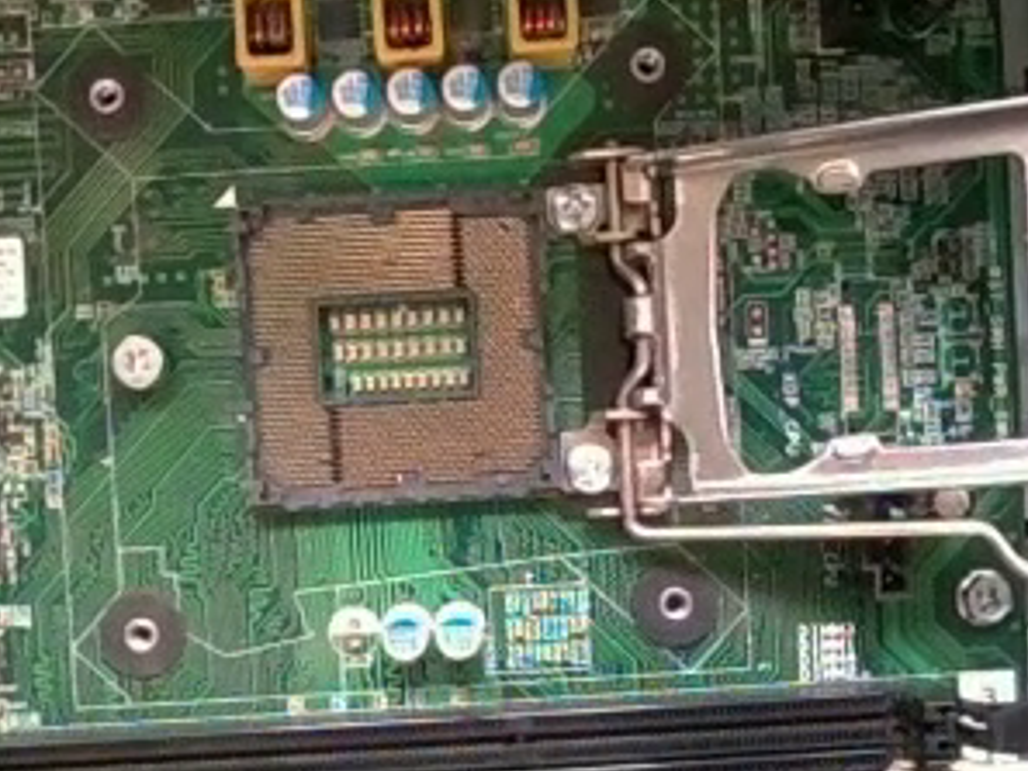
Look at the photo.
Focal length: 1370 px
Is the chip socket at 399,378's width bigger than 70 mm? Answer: no
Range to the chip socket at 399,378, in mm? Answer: Estimated at 190 mm.
